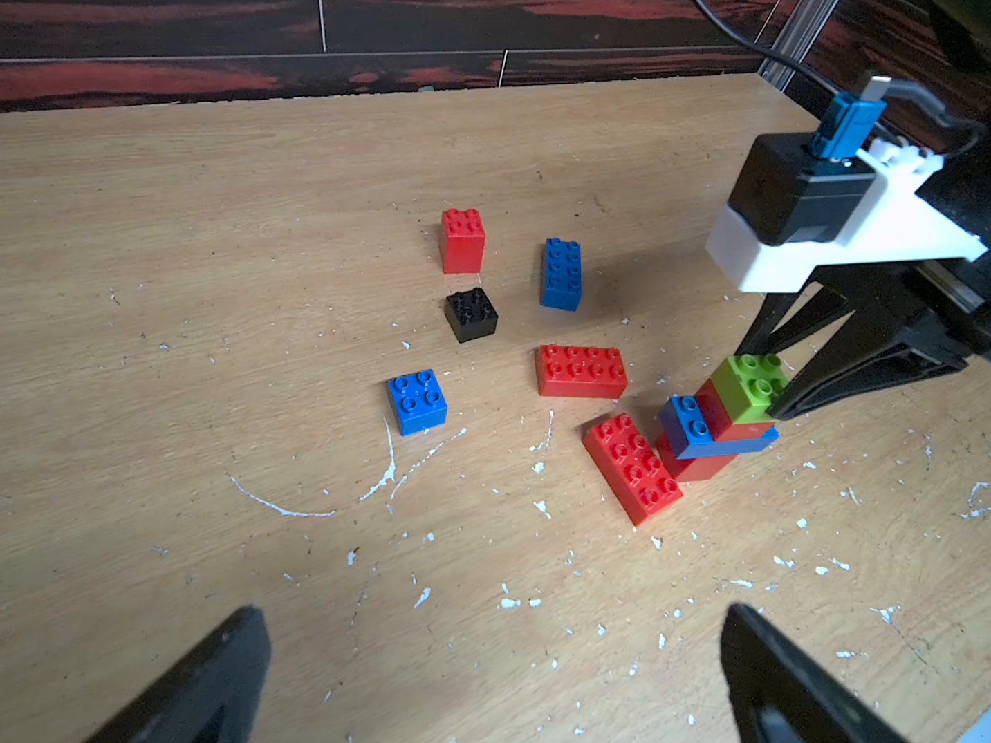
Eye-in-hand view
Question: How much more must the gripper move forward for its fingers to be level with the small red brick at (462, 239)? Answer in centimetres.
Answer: 31.5cm

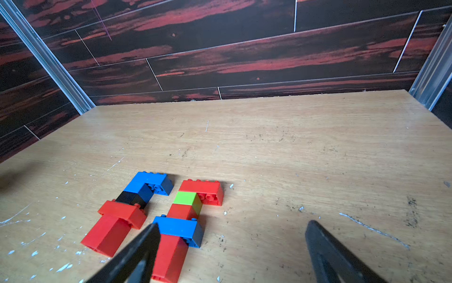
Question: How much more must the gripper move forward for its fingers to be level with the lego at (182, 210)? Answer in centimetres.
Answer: 9.0cm

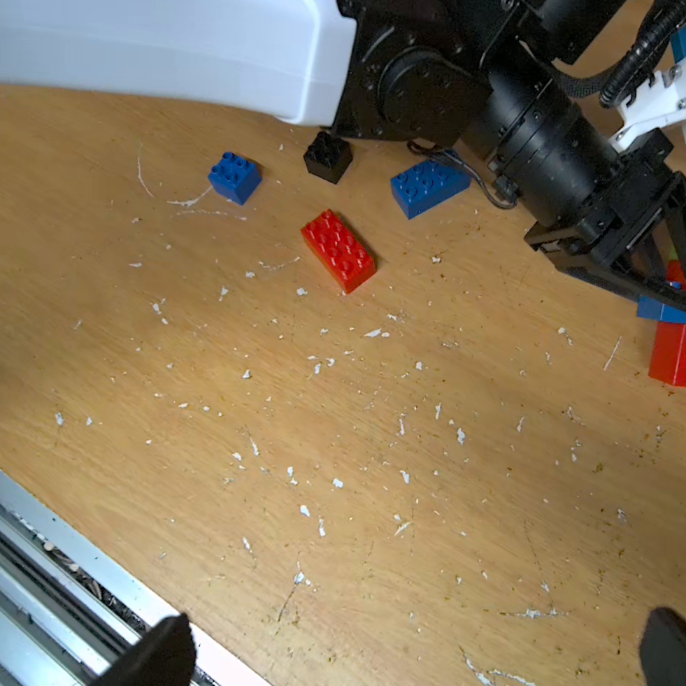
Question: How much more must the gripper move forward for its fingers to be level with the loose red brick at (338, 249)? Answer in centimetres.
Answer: 32.3cm

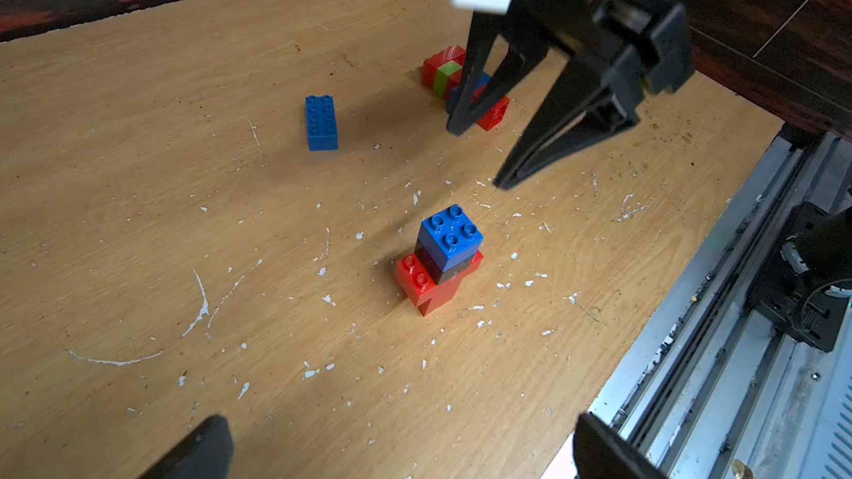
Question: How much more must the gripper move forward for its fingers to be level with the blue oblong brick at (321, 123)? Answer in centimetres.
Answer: 33.0cm

